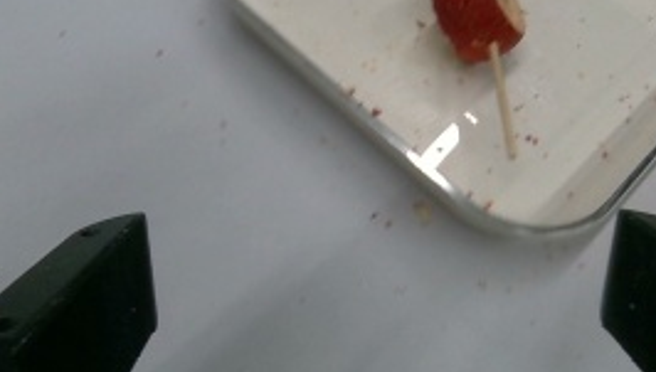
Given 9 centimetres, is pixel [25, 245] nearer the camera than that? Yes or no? no
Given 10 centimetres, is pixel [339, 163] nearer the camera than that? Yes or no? no
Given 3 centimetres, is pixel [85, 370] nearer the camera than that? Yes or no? no
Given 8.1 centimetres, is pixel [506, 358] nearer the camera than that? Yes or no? no
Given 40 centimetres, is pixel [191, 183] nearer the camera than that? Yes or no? yes
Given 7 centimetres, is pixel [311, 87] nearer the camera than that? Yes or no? no
